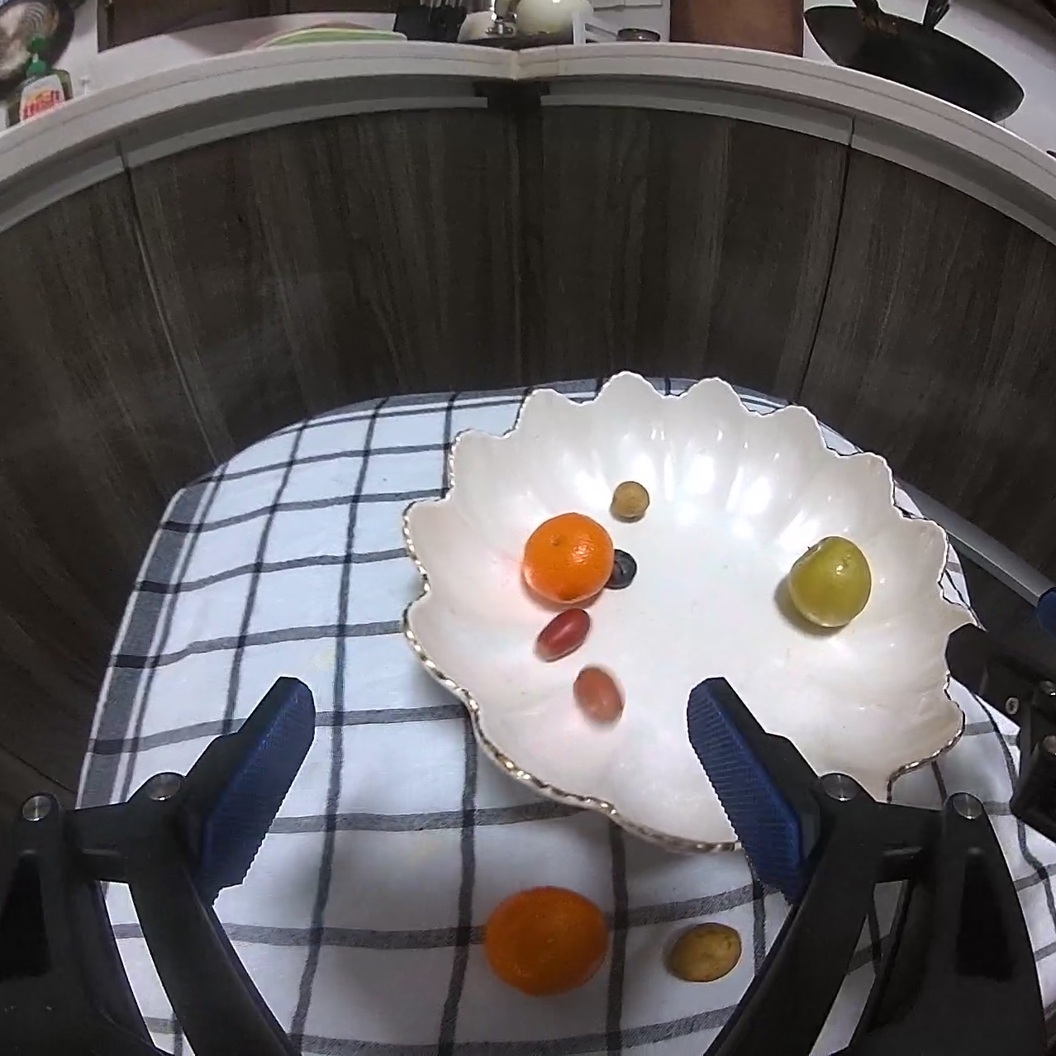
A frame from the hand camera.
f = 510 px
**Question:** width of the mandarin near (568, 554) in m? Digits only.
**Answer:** 0.044

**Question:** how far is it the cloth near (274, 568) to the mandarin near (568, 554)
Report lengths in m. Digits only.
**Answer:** 0.179

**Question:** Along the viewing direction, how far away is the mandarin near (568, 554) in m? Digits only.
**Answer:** 0.244

